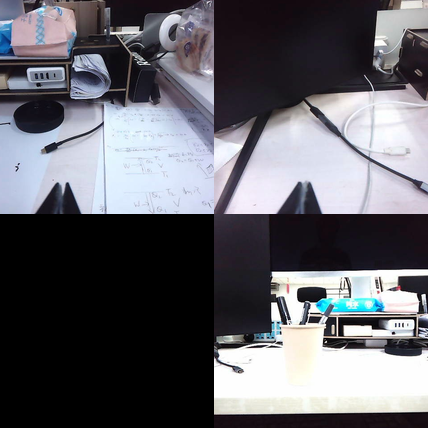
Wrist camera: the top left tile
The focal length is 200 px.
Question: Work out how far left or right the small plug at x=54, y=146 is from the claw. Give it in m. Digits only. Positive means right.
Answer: -0.042

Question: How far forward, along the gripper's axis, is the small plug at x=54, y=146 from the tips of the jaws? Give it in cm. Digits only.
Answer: 18.7

